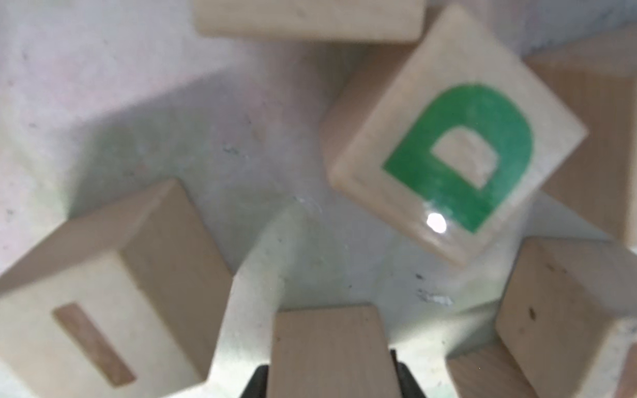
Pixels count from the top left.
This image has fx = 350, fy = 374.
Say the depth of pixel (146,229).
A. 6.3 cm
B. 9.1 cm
A. 6.3 cm
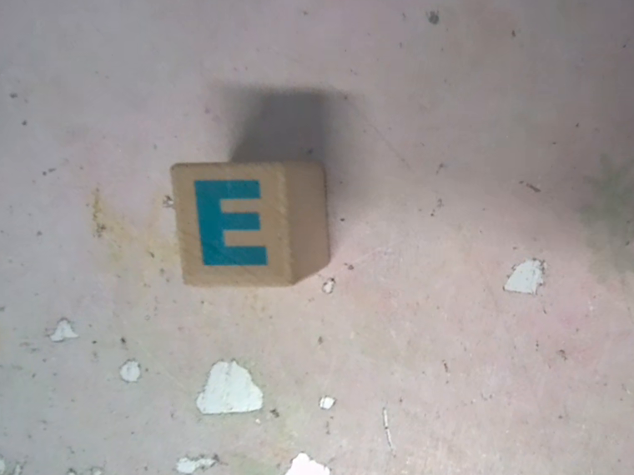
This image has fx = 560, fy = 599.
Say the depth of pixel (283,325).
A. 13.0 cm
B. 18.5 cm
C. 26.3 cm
B. 18.5 cm
